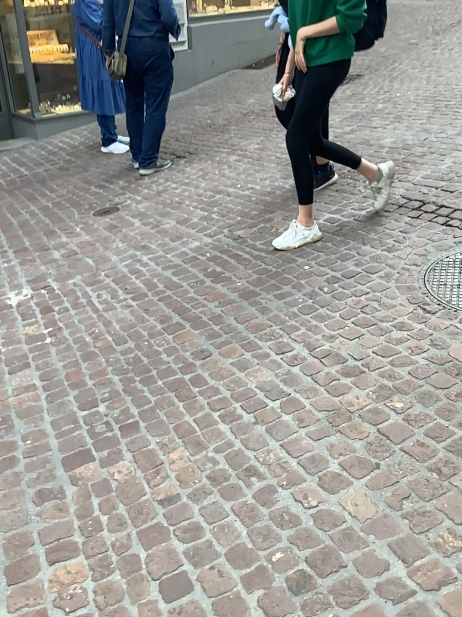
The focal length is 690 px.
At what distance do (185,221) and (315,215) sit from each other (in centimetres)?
82

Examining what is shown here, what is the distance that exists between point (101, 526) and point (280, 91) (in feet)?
7.77

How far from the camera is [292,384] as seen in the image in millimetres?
2570

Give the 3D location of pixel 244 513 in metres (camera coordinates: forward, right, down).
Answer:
(2.00, 0.04, 0.60)

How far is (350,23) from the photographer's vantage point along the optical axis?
330 cm

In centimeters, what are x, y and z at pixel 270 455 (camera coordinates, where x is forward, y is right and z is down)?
(222, 13, 47)

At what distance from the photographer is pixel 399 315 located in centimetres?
293

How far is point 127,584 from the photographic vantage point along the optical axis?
71.7 inches

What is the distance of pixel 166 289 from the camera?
3.46 metres

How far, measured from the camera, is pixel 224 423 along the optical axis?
2403mm

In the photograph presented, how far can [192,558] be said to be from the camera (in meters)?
1.87

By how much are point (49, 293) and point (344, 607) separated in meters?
2.47

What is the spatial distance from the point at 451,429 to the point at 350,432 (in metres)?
0.32

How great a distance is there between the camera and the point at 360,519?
1.92 meters

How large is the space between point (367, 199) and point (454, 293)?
1.26 m

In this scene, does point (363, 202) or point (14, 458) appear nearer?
point (14, 458)

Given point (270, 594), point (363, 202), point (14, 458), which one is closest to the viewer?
point (270, 594)

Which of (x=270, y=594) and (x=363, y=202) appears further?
(x=363, y=202)

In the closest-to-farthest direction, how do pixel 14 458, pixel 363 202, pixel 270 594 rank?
pixel 270 594 < pixel 14 458 < pixel 363 202

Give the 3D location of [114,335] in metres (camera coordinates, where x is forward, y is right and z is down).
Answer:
(3.10, -0.52, 0.12)

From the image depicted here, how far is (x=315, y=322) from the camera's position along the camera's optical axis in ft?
9.74

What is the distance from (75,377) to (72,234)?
5.91 ft
